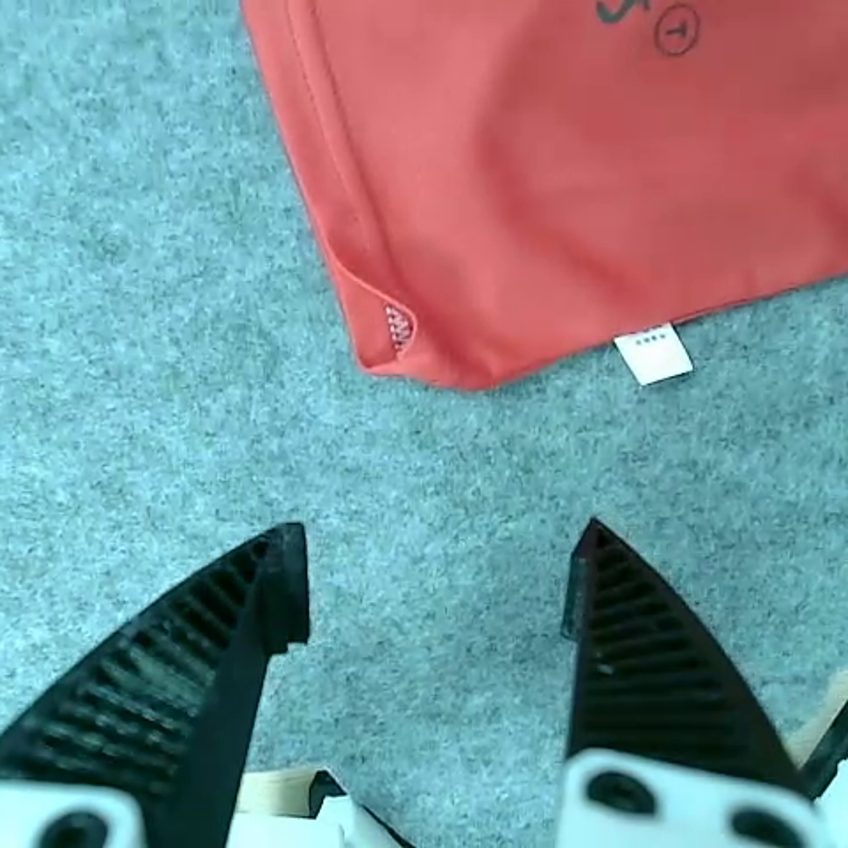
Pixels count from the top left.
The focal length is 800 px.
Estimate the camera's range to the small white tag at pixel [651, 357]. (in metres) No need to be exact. around 0.22 m
